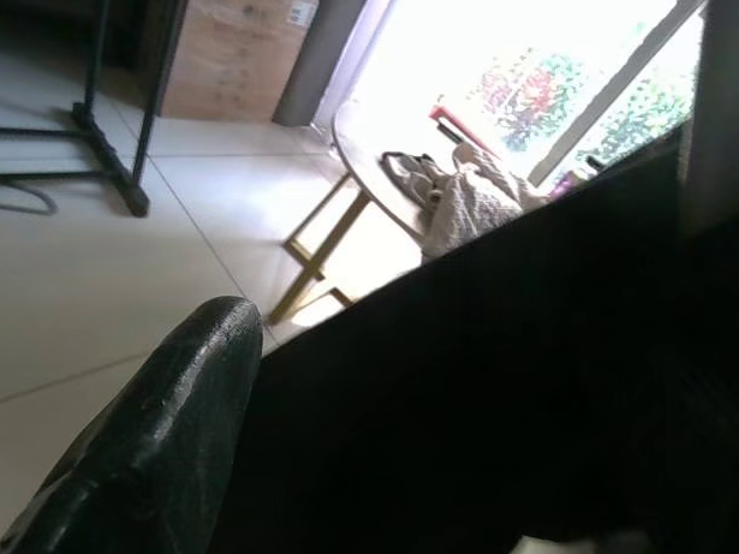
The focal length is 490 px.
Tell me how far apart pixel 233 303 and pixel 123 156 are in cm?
130.6

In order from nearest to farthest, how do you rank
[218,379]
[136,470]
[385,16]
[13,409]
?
[136,470], [218,379], [13,409], [385,16]

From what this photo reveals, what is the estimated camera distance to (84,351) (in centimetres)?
86.9

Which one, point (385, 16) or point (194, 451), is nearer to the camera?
point (194, 451)

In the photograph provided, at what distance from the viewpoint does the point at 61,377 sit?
32.68 inches

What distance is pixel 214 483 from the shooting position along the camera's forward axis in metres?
0.07

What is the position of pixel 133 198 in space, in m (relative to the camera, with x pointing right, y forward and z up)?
(-0.523, 1.101, 0.173)

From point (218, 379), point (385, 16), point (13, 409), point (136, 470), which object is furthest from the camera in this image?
point (385, 16)

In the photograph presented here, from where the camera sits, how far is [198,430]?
6.9 centimetres

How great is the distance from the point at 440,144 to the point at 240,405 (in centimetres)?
112.2

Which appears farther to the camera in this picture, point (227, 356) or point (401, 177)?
point (401, 177)

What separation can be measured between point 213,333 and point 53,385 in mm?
905

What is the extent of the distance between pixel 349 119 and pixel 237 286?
0.45m

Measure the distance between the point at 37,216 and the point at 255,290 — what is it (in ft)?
1.50

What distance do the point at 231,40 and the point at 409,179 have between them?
2.693 ft

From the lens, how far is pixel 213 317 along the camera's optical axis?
86mm

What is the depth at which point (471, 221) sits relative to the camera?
0.84 metres

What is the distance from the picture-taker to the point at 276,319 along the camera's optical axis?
110.8cm

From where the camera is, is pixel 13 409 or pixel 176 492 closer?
pixel 176 492

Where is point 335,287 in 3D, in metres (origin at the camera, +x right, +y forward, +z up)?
(-0.086, 1.291, -0.031)

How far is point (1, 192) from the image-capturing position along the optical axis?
981 mm

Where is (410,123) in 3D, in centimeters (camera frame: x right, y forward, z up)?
(9.5, 113.2, 35.0)

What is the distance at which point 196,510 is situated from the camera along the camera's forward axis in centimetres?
6.8
